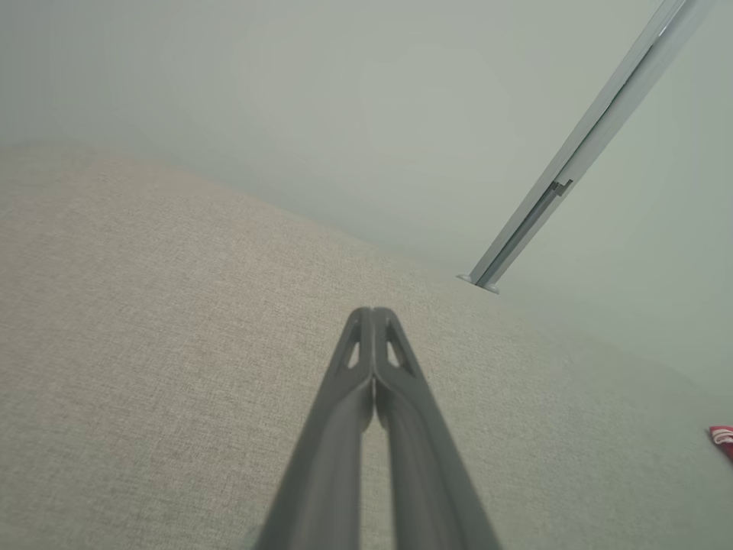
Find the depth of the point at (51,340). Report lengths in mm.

around 200mm

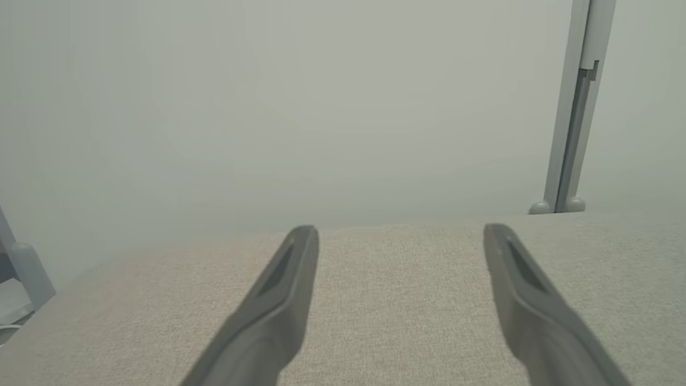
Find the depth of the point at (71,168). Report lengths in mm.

around 727mm

